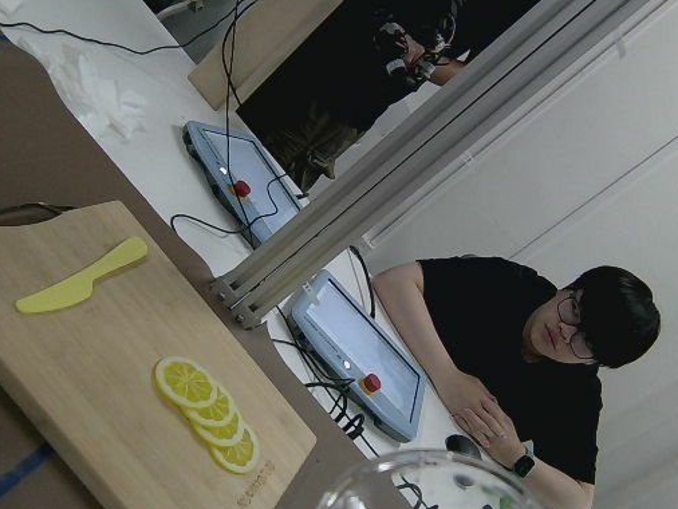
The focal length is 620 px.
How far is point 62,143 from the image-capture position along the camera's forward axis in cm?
68.0

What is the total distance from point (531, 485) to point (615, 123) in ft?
5.064

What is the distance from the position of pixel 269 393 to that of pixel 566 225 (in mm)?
2054

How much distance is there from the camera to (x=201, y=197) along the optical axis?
3.433 ft

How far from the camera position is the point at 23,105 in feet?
2.199

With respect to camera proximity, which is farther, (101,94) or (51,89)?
(101,94)

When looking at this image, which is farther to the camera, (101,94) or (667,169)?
(667,169)

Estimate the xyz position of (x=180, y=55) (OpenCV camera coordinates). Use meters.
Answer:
(-0.343, -0.431, 1.372)

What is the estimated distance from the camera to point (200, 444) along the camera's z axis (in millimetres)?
528

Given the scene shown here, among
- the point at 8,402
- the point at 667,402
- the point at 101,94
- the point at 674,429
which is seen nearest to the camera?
the point at 8,402

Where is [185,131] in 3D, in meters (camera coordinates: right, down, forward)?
(-0.272, -0.218, 1.125)

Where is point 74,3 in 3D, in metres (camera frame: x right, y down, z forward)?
(-0.473, -0.450, 1.143)

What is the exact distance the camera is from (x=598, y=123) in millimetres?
2311

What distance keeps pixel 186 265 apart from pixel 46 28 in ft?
1.890

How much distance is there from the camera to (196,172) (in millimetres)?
1089

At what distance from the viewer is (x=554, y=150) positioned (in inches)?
93.82

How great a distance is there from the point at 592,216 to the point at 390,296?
145.3cm

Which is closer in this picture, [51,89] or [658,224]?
[51,89]

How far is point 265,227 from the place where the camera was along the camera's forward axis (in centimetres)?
109.1

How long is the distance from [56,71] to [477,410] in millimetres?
949

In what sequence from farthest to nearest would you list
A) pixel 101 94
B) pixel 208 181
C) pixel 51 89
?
pixel 208 181, pixel 101 94, pixel 51 89

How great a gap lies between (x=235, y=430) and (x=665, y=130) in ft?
7.324

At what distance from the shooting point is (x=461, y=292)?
135.0 centimetres
